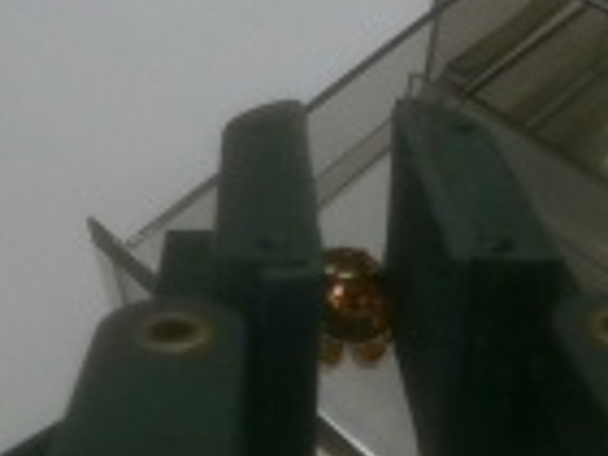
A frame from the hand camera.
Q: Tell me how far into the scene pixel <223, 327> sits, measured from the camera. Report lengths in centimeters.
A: 7.2 centimeters
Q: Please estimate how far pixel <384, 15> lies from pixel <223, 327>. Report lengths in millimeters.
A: 261 millimeters
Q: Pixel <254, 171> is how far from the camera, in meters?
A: 0.090 meters
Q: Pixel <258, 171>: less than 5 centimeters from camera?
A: no
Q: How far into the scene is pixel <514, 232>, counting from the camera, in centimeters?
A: 8.1 centimeters
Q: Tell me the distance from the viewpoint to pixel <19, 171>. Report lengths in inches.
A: 10.4 inches
